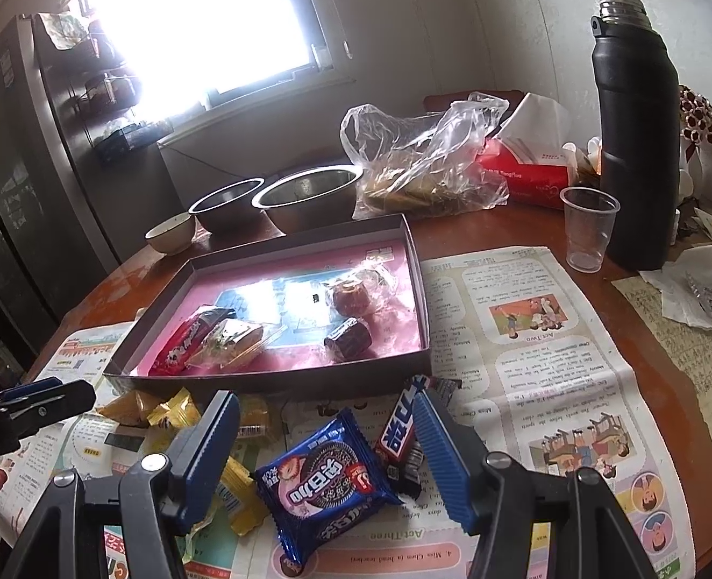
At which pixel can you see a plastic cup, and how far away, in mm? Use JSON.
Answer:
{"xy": [587, 227], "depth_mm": 259}

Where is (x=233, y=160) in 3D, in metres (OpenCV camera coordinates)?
(-0.530, -0.582, 1.315)

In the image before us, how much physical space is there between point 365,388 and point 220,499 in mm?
124

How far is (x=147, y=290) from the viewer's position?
48.8 cm

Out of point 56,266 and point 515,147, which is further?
point 56,266

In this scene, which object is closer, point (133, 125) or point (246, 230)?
point (246, 230)

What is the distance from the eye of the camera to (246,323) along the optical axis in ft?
0.885

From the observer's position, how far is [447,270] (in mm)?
336

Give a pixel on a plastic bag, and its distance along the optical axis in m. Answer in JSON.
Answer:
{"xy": [422, 160], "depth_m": 0.357}

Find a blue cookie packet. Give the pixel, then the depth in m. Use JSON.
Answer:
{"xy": [326, 481], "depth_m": 0.156}

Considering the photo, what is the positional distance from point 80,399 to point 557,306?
35.7cm

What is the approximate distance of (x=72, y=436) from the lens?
22.6 cm

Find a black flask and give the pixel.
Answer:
(637, 147)

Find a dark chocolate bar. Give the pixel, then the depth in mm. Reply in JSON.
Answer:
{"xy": [403, 434], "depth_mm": 176}

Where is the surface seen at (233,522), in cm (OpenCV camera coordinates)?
(-7.0, 13.7, 14.9)

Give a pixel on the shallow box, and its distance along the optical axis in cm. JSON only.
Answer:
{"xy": [273, 382], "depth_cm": 21.7}

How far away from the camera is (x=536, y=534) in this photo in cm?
11.9

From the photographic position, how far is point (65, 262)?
81.6 centimetres

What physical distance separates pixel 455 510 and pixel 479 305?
23.1cm

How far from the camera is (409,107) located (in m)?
1.247

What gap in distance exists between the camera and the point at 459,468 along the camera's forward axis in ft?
0.241

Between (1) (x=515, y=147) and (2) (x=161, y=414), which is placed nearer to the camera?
(2) (x=161, y=414)

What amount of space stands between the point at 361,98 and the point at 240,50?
1.951ft
